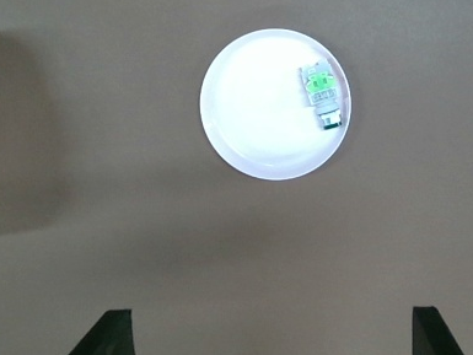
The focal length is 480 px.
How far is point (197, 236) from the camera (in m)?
0.622
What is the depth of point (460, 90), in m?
0.590
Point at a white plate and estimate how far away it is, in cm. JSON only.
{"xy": [246, 111], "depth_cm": 59.6}
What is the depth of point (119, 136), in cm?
60.6
